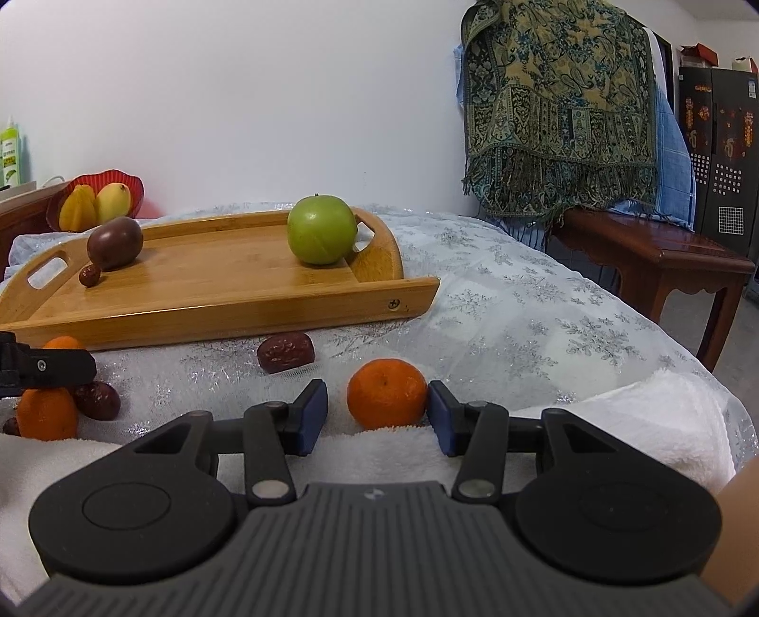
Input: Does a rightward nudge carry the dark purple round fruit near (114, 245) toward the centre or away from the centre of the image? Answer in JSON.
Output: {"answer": "toward the centre"}
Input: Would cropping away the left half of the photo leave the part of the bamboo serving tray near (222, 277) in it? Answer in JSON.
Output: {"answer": "no"}
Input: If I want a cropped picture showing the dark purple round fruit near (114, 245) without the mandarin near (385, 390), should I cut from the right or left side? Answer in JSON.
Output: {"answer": "right"}
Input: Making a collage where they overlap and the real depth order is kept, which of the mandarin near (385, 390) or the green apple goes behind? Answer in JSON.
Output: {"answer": "the green apple"}
